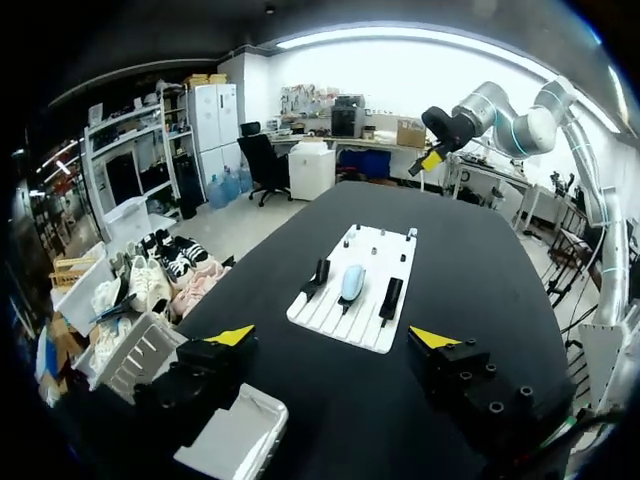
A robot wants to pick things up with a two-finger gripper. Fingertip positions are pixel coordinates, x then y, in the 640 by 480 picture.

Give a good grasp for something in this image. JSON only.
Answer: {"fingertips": [[337, 284], [366, 294]]}

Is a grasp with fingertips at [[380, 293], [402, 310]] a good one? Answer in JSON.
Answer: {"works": true}

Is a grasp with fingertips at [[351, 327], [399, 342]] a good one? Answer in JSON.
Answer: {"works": false, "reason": "misses"}

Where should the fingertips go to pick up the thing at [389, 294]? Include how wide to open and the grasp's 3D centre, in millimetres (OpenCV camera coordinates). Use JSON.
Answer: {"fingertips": [[375, 303], [402, 310]], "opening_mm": 42, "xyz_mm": [80, 82, 297]}

